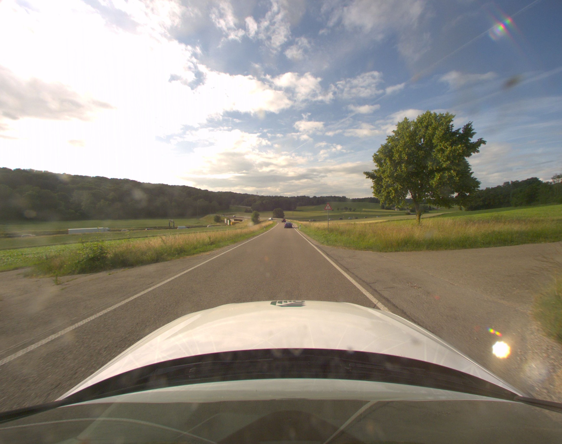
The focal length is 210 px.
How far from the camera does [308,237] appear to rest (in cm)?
2097

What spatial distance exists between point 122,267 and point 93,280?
2.75m

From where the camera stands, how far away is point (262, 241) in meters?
17.2

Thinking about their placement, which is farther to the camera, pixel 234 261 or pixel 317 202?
pixel 317 202

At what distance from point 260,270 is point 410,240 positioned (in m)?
7.91

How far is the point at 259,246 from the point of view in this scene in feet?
44.2

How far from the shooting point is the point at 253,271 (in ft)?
21.4

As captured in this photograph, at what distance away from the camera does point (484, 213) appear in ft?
110

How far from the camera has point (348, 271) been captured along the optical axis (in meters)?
6.26

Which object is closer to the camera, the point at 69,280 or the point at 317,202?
the point at 69,280

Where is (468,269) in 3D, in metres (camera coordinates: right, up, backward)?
(5.46, -1.44, -6.27)

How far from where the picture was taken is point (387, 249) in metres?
10.4

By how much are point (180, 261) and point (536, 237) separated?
52.8 feet

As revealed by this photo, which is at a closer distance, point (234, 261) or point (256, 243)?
point (234, 261)

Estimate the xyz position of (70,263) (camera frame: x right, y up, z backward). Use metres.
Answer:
(-10.33, -2.01, -10.12)

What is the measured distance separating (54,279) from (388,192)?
69.9ft

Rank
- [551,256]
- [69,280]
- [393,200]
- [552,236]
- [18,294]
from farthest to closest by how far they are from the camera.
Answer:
[393,200]
[552,236]
[69,280]
[18,294]
[551,256]

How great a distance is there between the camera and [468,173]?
1705 cm

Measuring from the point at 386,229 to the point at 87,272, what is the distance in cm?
1380

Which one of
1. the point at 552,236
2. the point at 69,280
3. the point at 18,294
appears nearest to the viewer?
the point at 18,294

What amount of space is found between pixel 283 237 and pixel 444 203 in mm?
14861

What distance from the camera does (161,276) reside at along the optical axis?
20.3 ft

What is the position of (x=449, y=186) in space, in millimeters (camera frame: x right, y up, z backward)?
(11798, 2446, -15059)
